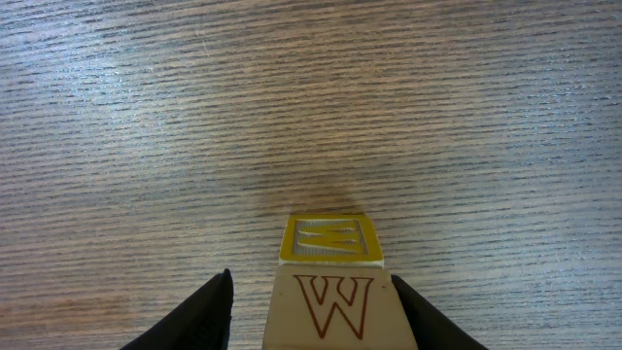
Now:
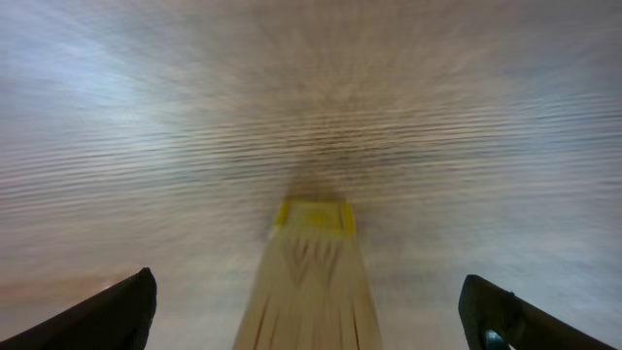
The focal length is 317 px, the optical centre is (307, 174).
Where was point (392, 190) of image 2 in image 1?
[441, 202]
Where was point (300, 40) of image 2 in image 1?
[337, 17]
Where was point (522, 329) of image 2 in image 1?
on the gripper
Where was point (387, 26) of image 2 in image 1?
[448, 0]
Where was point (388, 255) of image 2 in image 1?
[432, 276]
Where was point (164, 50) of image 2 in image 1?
[163, 29]
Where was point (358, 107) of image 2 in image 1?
[406, 102]
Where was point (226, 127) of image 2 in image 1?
[242, 128]
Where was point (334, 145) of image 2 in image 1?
[375, 149]
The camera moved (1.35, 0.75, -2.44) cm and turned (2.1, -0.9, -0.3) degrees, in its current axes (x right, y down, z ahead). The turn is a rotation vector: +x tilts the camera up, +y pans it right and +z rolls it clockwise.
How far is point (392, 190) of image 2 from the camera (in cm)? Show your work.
Same point in image 1: (441, 202)
Lens distortion: small
Corrected for the turn = (441, 202) rotated by (-2.1, 0.9, 0.3) degrees = (447, 215)
Parallax in x = 447 - 392 = 55 px
Pixels from centre = 447 - 307 = 140 px
Depth = (focal length × move right - pixels from centre × move ahead) / parallax = (317 × 1.35 - 140 × (-2.44)) / 55 = (427.95 - (-341.6)) / 55 = 769.55 / 55 = 14.0 cm
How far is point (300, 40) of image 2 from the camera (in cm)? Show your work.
Same point in image 1: (337, 17)
Lens distortion: small
Corrected for the turn = (337, 17) rotated by (-2.1, 0.9, 0.3) degrees = (342, 31)
Parallax in x = 342 - 300 = 42 px
Pixels from centre = 342 - 307 = 35 px
Depth = (focal length × move right - pixels from centre × move ahead) / parallax = (317 × 1.35 - 35 × (-2.44)) / 42 = (427.95 - (-85.4)) / 42 = 513.35 / 42 = 12.2 cm
